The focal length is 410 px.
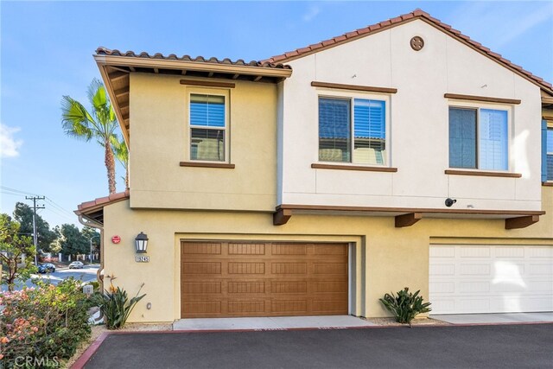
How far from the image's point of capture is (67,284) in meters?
7.40

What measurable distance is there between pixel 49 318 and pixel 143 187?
3814 mm

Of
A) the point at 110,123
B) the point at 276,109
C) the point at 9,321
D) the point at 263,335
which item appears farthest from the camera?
the point at 110,123

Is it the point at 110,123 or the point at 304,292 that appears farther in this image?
the point at 110,123

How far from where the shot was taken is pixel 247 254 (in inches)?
418

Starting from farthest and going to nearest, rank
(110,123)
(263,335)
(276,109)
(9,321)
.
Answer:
(110,123)
(276,109)
(263,335)
(9,321)

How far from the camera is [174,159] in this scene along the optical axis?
383 inches

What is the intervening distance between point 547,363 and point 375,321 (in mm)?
3824

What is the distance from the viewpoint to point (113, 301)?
914 cm

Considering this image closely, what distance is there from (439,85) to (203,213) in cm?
685

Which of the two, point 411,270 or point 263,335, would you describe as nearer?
point 263,335

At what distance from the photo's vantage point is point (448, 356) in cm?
761

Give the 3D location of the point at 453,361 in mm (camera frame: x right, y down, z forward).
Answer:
(3143, 3151, 7320)

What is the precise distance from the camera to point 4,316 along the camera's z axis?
19.4 feet

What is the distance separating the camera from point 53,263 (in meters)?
61.1

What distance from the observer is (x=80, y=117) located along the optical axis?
1722 cm

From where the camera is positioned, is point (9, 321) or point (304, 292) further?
point (304, 292)

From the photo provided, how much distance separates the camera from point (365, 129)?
10.4 metres

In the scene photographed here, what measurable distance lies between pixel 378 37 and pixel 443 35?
6.12ft

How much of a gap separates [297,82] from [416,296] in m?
6.26

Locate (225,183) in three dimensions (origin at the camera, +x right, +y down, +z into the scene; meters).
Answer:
(-1.22, -0.02, 9.91)

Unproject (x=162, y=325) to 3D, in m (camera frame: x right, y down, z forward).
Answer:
(-2.62, 3.25, 9.49)

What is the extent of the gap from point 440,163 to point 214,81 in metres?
5.99
